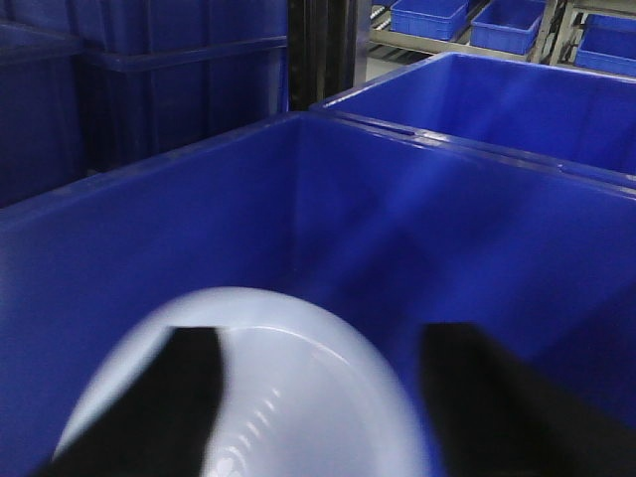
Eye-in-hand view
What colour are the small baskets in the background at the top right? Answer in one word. Blue
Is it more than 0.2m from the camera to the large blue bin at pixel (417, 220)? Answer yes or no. Yes
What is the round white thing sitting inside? A blue plastic bin
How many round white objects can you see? There is one round white object.
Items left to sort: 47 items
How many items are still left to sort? There are 47 items left to sort.
